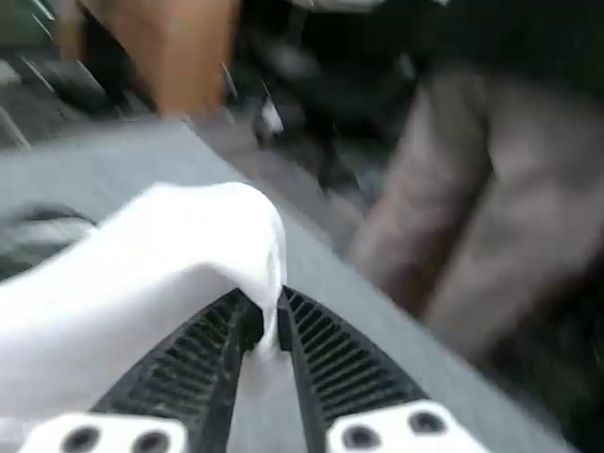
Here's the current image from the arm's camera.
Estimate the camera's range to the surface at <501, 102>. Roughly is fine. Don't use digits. fifty-three centimetres
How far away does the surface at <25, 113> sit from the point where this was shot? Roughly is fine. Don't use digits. one hundred sixty-two centimetres
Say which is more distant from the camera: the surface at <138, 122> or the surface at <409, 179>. the surface at <138, 122>
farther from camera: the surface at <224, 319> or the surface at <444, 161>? the surface at <444, 161>
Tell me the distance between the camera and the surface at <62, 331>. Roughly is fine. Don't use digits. thirteen centimetres
